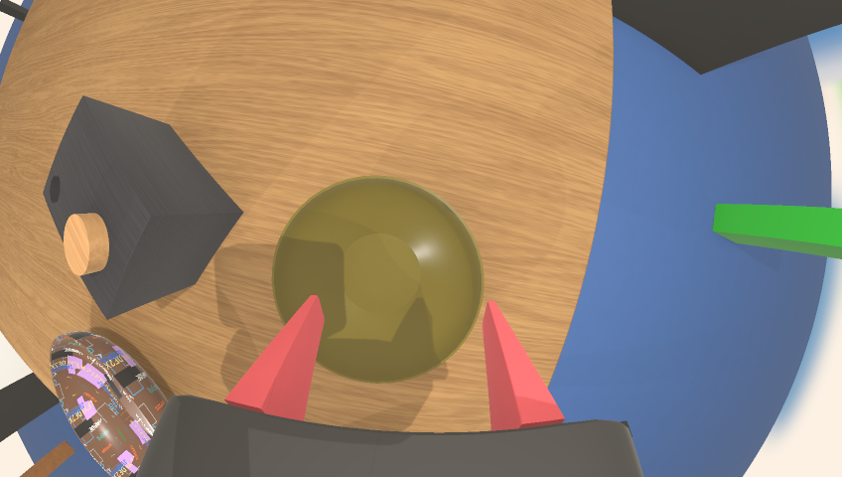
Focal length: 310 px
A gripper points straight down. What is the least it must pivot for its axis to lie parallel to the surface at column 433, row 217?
41°
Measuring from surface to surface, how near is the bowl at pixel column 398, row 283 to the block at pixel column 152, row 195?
3.6 cm
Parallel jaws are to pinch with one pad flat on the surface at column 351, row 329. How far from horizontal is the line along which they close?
52°
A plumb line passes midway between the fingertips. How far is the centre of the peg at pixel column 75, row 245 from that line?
12.9 cm
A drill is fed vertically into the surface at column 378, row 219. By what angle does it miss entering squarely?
36°
